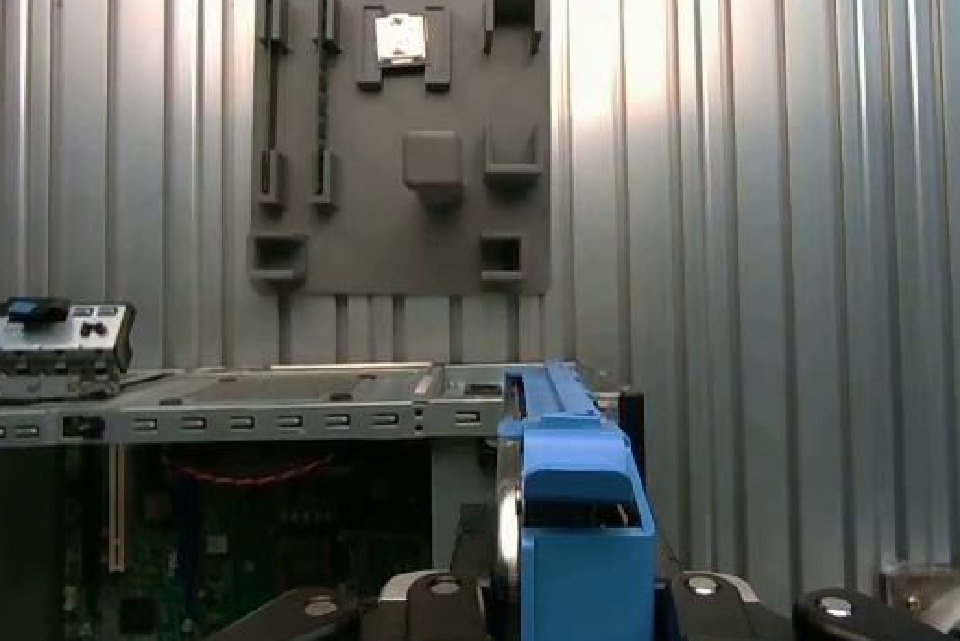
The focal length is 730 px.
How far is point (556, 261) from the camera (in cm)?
52.0
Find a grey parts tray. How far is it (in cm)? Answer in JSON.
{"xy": [423, 161], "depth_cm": 37.1}
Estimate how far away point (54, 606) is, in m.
0.47
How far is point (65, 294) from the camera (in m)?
0.50
